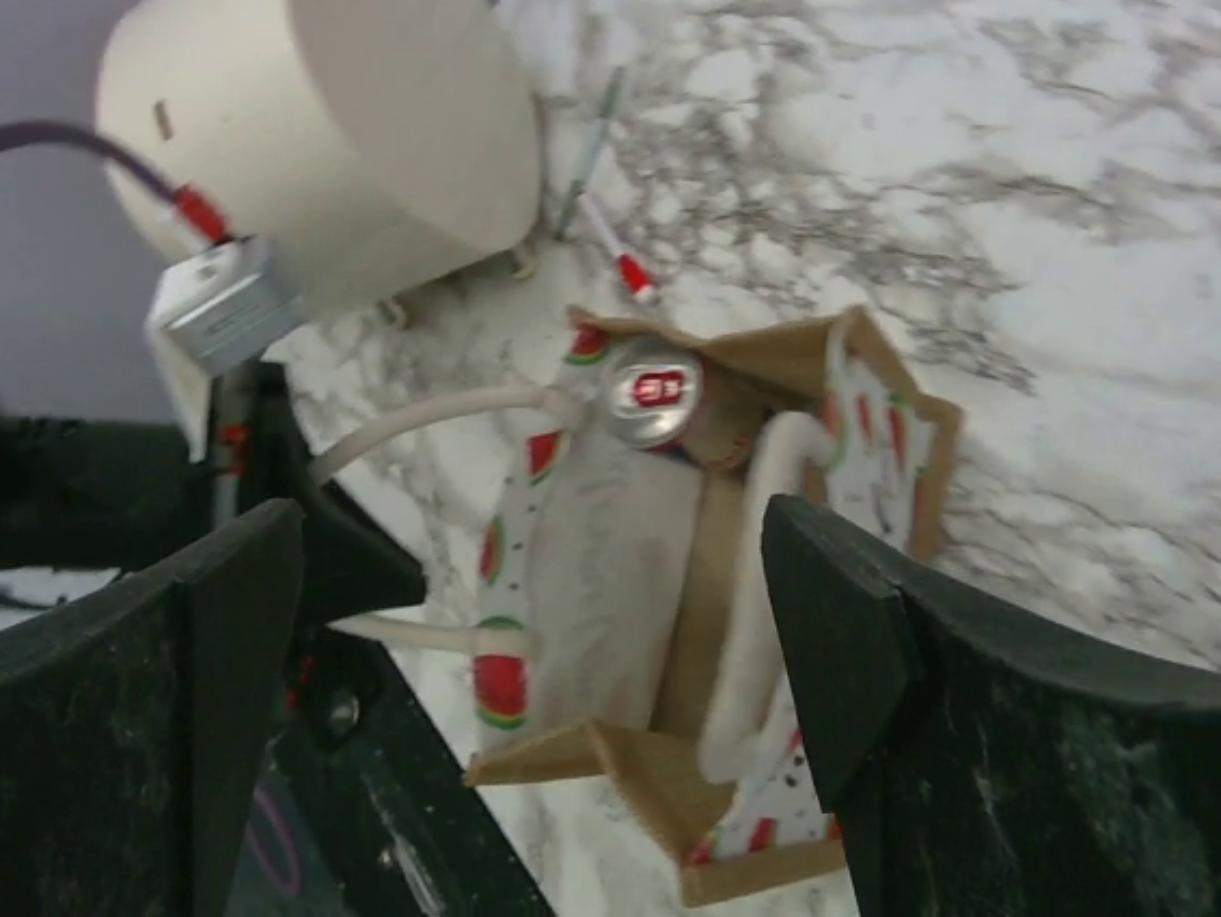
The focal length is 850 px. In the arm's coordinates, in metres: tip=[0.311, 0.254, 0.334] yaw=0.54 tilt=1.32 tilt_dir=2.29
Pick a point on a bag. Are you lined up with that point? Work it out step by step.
Bag: at (613, 639)
Where the gripper would land, going straight down: (939, 649)
Error right in the image ≈ -0.139 m
Error up in the image ≈ 0.010 m
Image right, in the arm's axes = (cos(yaw), sin(yaw)) = (cos(0.54), sin(0.54)) = (0.858, 0.514)
Image up, in the arm's axes = (-sin(yaw), cos(yaw)) = (-0.514, 0.858)
Move = error right × image right + error up × image up = -0.139 × (0.858, 0.514) + 0.010 × (-0.514, 0.858) = (-0.124, -0.063) m
Goal = tip + move = (0.311, 0.254) + (-0.124, -0.063) = (0.187, 0.191) m
Length of the move = √((-0.124)² + (-0.063)²) = 0.139 m
Lined up (within 0.02 m)? 0.139 ≥ 0.02, so no
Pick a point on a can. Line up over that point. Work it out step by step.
Can: at (652, 393)
Where the gripper would land, going straight down: (939, 649)
Error right in the image ≈ -0.073 m
Error up in the image ≈ 0.101 m
Image right, in the arm's axes = (cos(yaw), sin(yaw)) = (cos(0.54), sin(0.54)) = (0.858, 0.514)
Image up, in the arm's axes = (-sin(yaw), cos(yaw)) = (-0.514, 0.858)
Move = error right × image right + error up × image up = -0.073 × (0.858, 0.514) + 0.101 × (-0.514, 0.858) = (-0.115, 0.049) m
Goal = tip + move = (0.311, 0.254) + (-0.115, 0.049) = (0.196, 0.303) m
Length of the move = √((-0.115)² + 0.049²) = 0.125 m
Already lined up (within 0.02 m)? 0.125 ≥ 0.02, so no
